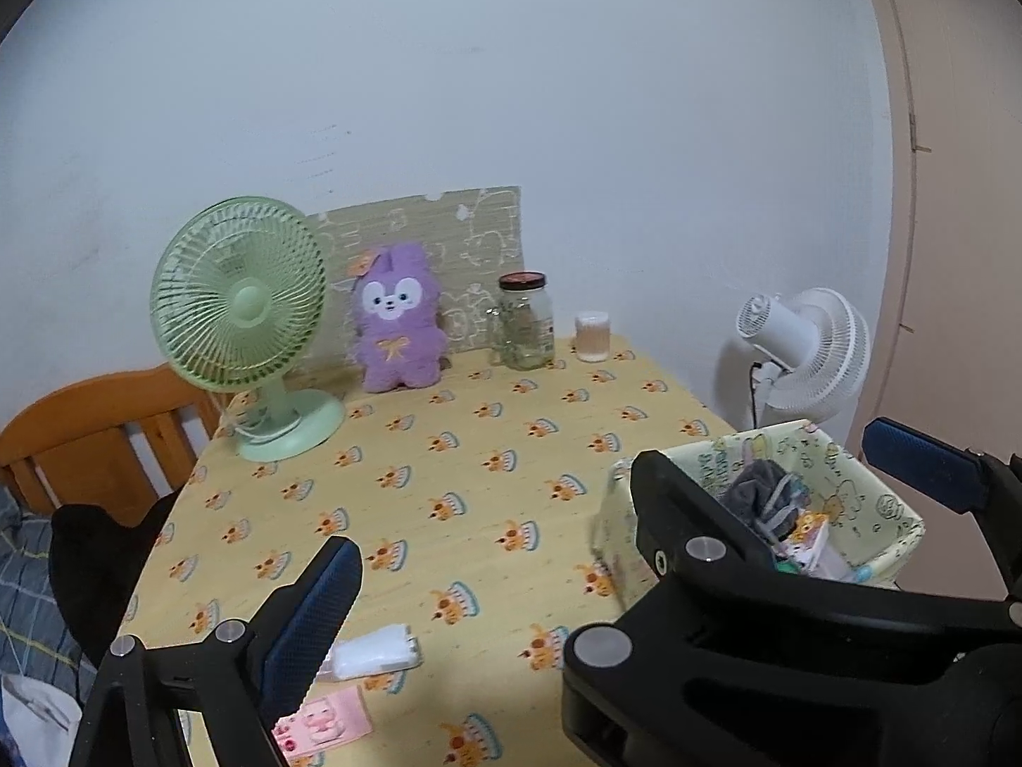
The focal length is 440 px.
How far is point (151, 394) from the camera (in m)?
0.580
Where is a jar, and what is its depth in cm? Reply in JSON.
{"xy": [521, 324], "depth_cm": 63.5}
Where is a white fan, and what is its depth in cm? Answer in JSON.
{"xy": [814, 340], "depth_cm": 68.4}
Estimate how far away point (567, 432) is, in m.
0.508
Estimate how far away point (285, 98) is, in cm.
45.6
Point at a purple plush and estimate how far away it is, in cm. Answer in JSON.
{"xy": [400, 346], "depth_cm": 60.3}
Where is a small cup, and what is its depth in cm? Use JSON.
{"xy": [591, 324], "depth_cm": 65.6}
